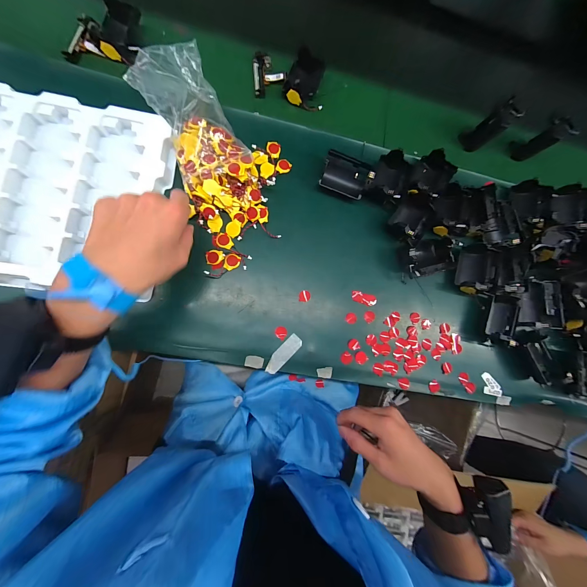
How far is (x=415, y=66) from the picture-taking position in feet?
2.938

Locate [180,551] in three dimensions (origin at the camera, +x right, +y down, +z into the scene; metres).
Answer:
(-0.086, 0.197, 0.193)

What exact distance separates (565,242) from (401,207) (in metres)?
0.221

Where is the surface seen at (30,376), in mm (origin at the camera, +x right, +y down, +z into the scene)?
(-202, 64, 194)

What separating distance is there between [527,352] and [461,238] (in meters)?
0.187

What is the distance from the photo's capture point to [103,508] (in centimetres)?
22.2

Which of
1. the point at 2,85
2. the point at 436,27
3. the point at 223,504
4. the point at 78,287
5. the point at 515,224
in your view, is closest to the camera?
the point at 78,287

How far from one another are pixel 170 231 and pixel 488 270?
434mm

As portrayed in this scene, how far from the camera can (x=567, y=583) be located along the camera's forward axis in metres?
0.536

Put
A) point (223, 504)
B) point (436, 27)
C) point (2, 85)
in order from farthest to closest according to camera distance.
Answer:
1. point (436, 27)
2. point (2, 85)
3. point (223, 504)

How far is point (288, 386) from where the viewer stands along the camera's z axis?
19.79 inches

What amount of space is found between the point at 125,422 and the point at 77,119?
72.2 cm

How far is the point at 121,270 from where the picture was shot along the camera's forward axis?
0.211 metres

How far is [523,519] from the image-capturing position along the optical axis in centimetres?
55.6

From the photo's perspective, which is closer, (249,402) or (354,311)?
(354,311)

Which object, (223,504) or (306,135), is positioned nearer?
(223,504)

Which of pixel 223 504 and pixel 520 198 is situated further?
pixel 520 198

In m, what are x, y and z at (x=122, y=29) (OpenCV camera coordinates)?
(-0.232, -0.357, 0.346)

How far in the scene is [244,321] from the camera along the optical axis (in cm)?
34.4

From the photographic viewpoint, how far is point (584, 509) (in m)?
0.611

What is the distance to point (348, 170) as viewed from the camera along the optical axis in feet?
1.240

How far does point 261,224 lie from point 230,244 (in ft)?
0.169

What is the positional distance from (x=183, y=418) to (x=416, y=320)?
43.6cm
